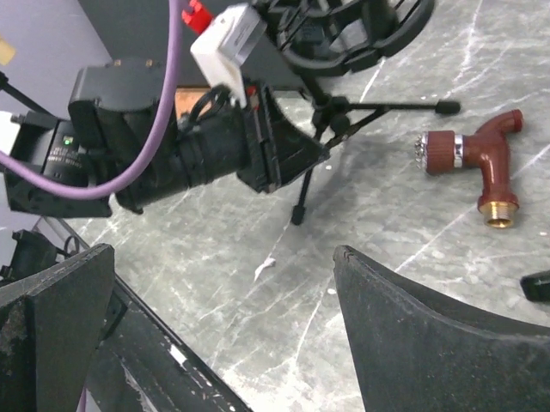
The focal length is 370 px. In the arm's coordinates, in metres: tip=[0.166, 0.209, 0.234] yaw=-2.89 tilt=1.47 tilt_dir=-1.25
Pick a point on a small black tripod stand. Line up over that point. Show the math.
Small black tripod stand: pixel (332, 106)
Going straight down, the gripper lands at: (384, 351)
Gap right in the image ≈ 0.015 m, ignoring height (the point only appears left of the landing spot because of the viewpoint)
Gap up in the image ≈ 0.217 m
Image right, in the arm's axes = (cos(yaw), sin(yaw)) = (cos(-2.89), sin(-2.89)) = (-0.969, -0.249)
Image up, in the arm's axes = (-sin(yaw), cos(yaw)) = (0.249, -0.969)
Move = gap right × image right + gap up × image up = 0.015 × (-0.969, -0.249) + 0.217 × (0.249, -0.969) = (0.039, -0.214) m
New position = tip + move = (0.166, 0.209) + (0.039, -0.214) = (0.205, -0.005) m
Distance to move = √(0.039² + (-0.214)²) = 0.218 m
Lined up already (within 0.02 m)? 0.218 ≥ 0.02, so no
